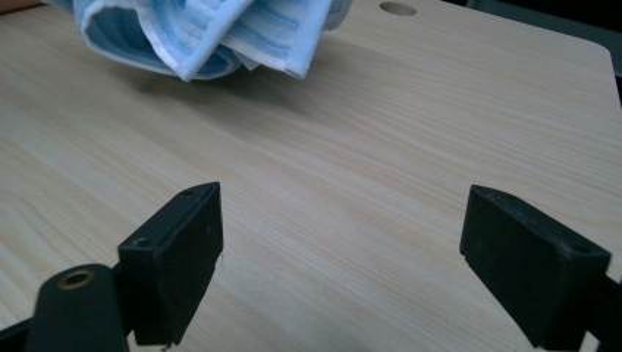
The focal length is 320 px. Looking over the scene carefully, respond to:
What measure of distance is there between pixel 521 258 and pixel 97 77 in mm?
294

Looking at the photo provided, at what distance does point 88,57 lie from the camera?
26.6 centimetres

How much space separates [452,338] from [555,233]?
0.297 feet

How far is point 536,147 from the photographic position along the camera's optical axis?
0.239 metres

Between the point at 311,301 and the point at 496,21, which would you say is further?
the point at 496,21

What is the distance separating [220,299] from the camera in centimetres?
14.0

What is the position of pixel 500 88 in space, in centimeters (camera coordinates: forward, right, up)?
(29.6, 17.8, 8.1)

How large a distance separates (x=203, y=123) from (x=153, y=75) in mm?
78

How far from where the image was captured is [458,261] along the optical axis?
16.3cm

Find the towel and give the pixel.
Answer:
(213, 37)

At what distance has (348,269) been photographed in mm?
155

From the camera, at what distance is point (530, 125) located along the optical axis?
0.259 m

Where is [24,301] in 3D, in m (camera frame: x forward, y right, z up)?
(0.131, -0.119, -0.052)

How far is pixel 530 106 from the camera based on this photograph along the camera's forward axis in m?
0.279

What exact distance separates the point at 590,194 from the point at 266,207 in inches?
8.33

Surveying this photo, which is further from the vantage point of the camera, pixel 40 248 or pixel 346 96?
pixel 346 96

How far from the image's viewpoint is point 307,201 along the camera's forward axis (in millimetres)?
182

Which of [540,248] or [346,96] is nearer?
[540,248]
